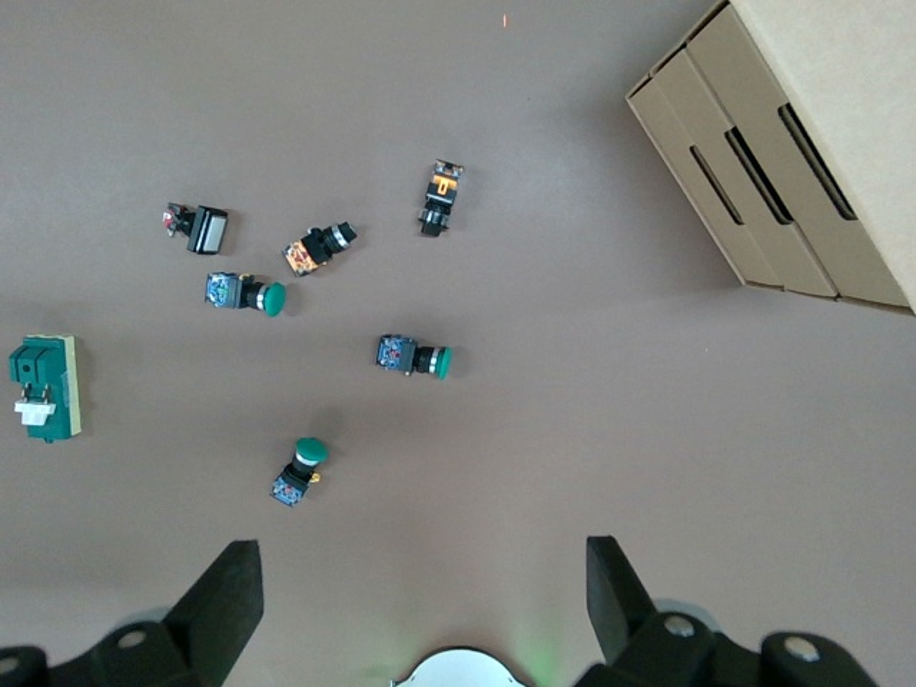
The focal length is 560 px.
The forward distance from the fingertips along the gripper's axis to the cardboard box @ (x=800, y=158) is 219 mm.
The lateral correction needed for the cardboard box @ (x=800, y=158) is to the right.
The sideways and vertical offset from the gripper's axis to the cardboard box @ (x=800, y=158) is 239 mm right and 160 mm up.
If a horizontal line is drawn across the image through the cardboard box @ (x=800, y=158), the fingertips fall below it.
